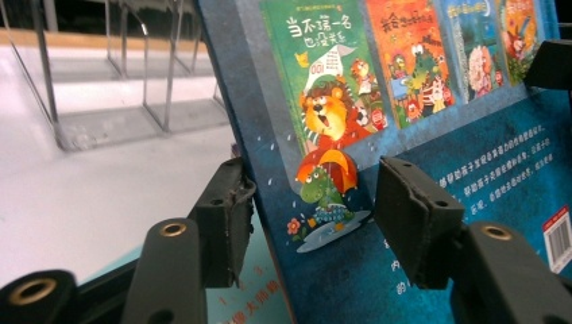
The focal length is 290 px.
the book at 437,101 depth value	161 mm
the surface at 323,299 depth value	101 mm
the surface at 45,219 depth value	178 mm
the surface at 153,212 depth value	232 mm
the surface at 39,180 depth value	194 mm
the surface at 135,200 depth value	230 mm
